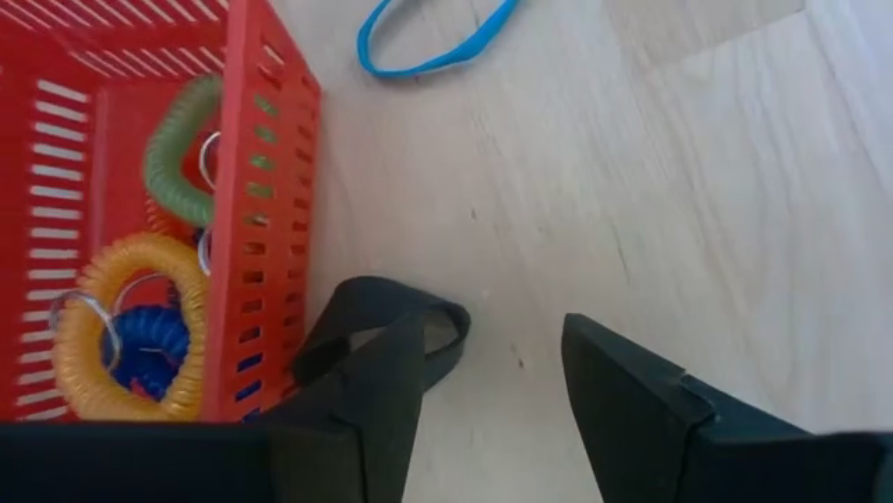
Query: From the wrist camera, does the red basket @ column 265, row 168 show up left or right of the gripper?
Result: Left.
Query: Give me the depth of the red basket @ column 265, row 168. Give it in cm. Roughly is fine. Don't use digits.
Result: Eleven centimetres.
